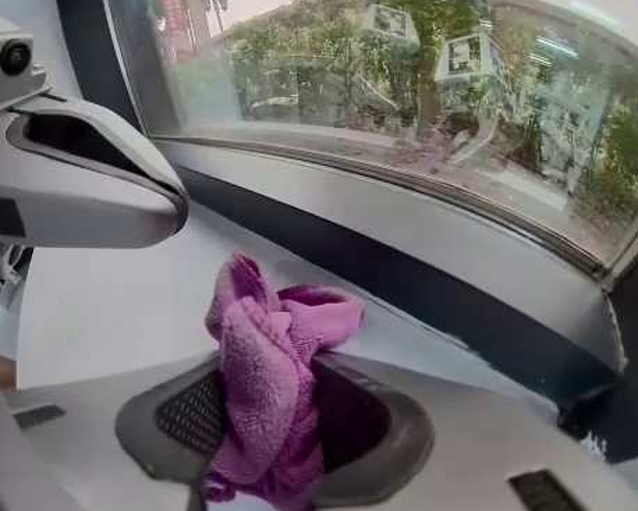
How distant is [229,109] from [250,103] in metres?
0.055

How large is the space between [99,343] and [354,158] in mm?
290

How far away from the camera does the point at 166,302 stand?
0.480ft

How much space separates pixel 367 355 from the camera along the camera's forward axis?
4.90 inches

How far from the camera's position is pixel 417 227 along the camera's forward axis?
0.420ft

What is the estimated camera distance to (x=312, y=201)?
14.8cm

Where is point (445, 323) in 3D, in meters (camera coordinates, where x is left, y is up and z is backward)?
(-0.078, -0.042, -0.122)

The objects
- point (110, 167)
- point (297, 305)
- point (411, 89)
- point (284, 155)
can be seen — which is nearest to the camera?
point (110, 167)

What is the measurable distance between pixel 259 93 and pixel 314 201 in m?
0.188

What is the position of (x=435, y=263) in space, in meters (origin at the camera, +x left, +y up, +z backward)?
(-0.061, -0.005, -0.108)

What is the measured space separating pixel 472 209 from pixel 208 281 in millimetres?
216

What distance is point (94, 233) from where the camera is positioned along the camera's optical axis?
0.152 feet

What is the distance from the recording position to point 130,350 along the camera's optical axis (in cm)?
11.6

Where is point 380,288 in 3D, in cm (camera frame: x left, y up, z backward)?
(-4.1, -2.2, -14.0)

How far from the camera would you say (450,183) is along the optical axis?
0.154m

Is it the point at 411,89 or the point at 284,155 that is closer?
the point at 411,89

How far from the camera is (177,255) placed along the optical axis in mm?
182

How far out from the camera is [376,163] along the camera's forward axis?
0.181m

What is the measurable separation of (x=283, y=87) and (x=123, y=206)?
226 millimetres

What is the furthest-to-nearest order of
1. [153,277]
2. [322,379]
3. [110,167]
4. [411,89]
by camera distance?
[153,277]
[411,89]
[322,379]
[110,167]

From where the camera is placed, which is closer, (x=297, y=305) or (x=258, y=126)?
(x=297, y=305)

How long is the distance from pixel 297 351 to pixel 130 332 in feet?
0.494

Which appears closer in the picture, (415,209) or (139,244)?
(139,244)
